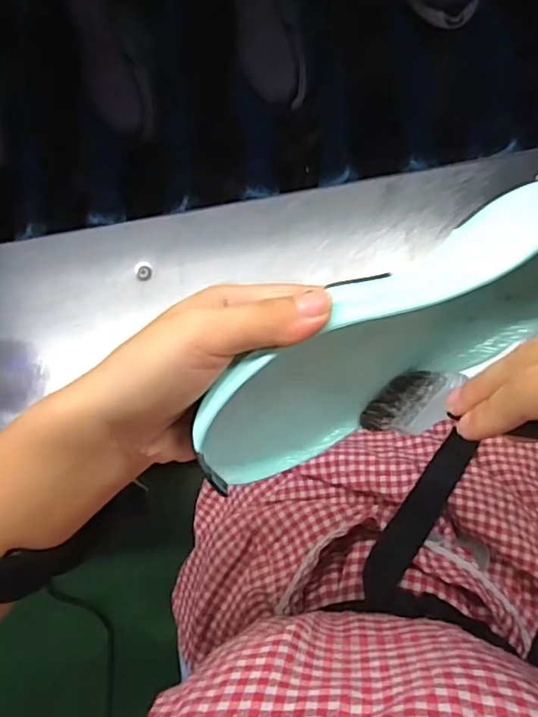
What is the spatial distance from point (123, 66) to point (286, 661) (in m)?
0.666

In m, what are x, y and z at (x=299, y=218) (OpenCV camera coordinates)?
(0.035, -0.150, 0.607)

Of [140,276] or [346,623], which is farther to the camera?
[140,276]

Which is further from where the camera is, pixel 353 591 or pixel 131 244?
pixel 131 244

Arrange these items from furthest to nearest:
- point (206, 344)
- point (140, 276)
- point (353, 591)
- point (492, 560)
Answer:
point (140, 276), point (492, 560), point (353, 591), point (206, 344)

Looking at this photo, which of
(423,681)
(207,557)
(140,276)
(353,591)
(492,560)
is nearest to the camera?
(423,681)

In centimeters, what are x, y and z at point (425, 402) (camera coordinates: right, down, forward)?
(7.9, 2.3, 26.5)

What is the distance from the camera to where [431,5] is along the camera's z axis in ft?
1.922

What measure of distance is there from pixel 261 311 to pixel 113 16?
63.5 cm

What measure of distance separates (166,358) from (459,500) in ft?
1.211

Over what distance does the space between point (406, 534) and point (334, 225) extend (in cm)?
33.3

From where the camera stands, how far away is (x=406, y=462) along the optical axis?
520mm

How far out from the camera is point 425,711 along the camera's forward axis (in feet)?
0.710

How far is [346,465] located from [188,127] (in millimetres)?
449

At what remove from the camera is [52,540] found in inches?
10.10

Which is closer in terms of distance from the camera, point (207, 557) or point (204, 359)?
point (204, 359)

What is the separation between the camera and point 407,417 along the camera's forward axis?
0.269 metres

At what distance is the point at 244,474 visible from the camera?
10.05 inches

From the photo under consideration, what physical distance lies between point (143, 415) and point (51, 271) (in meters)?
0.470

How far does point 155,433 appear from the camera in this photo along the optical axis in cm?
23.4

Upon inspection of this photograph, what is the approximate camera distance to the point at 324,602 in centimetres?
41.6

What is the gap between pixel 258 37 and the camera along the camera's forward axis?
666 mm

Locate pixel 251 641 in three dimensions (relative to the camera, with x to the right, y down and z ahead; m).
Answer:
(-0.010, 0.163, 0.303)
